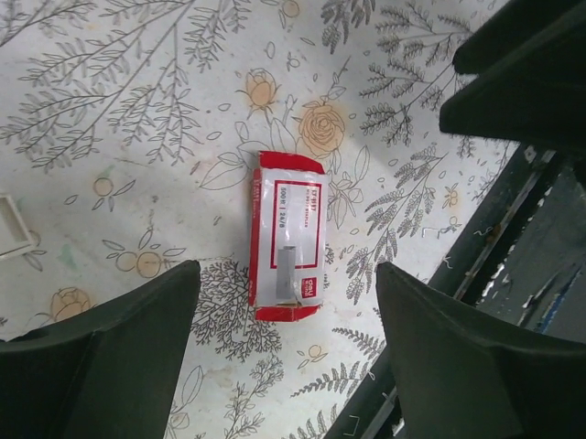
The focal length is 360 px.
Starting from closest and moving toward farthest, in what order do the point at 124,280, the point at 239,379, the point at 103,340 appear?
1. the point at 103,340
2. the point at 124,280
3. the point at 239,379

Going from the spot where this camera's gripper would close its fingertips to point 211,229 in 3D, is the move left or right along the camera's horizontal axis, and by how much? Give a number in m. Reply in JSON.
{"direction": "left", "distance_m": 0.038}

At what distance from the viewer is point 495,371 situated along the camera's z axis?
0.062m

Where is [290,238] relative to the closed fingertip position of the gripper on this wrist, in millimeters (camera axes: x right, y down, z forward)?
(2, -12, 25)

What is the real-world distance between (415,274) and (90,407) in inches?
7.47

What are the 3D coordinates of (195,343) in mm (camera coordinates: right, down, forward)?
(-51, 61, 181)

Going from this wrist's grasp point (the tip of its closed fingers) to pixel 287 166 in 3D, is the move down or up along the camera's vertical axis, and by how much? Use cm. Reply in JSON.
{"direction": "up", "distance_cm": 4.7}

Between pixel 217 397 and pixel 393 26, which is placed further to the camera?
pixel 393 26

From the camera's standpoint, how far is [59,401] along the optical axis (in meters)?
0.062

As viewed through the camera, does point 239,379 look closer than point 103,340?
No

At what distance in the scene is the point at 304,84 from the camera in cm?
19.2

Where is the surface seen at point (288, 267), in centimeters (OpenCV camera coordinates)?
(-0.3, 2.1, 17.4)

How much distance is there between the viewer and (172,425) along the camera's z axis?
0.179 m

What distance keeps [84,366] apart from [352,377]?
0.567 ft

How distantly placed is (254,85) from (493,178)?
0.168 meters

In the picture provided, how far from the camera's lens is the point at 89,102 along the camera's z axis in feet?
0.525

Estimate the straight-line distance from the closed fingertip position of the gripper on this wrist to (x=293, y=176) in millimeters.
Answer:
48

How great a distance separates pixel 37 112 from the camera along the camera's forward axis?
6.07 inches

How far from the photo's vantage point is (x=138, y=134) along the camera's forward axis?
0.167 metres

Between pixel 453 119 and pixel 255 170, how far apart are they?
9.0 centimetres

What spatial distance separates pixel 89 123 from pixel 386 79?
0.160 m

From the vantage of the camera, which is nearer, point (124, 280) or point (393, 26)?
point (124, 280)

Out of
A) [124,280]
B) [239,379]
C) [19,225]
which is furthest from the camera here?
[239,379]

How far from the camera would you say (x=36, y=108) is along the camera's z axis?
0.154 meters

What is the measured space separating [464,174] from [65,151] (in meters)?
0.224

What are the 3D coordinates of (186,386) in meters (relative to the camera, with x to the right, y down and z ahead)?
(-0.055, 0.083, 0.181)

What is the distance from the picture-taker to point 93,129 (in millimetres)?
161
